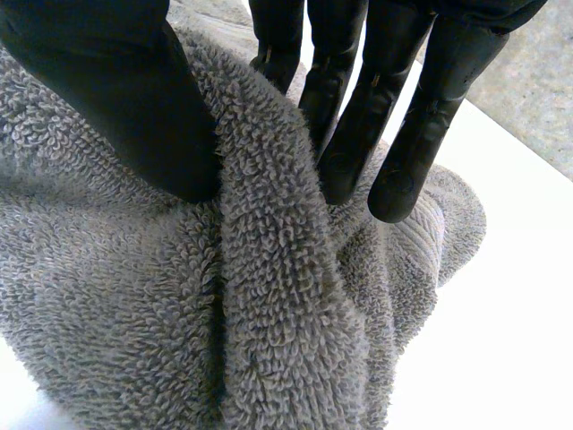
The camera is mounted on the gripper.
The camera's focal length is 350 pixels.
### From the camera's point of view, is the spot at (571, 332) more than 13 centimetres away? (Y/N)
Y.

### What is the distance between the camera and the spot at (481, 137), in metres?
0.484 metres.

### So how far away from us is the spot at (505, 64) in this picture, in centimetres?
58.9 centimetres.

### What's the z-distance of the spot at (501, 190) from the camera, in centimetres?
37.0 centimetres.

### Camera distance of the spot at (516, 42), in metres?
0.572 metres.

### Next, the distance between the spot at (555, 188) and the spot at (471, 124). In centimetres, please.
13.9 centimetres.

